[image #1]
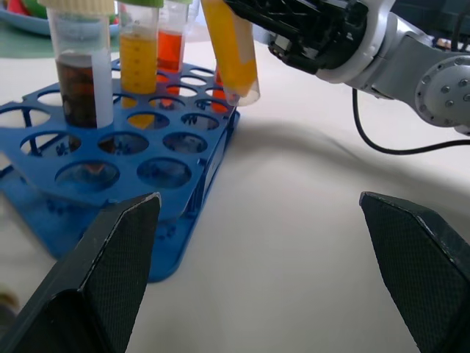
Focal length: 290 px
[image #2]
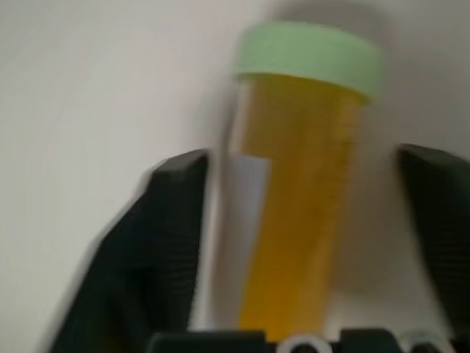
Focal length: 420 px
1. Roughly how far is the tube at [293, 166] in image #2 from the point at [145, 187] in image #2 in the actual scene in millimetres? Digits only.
30
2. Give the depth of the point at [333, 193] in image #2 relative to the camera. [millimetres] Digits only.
91
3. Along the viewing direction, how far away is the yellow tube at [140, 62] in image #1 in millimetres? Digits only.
226
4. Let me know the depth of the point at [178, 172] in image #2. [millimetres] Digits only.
87
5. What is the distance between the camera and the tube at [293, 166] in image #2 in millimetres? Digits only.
88
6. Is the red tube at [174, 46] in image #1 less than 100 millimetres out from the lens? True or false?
False
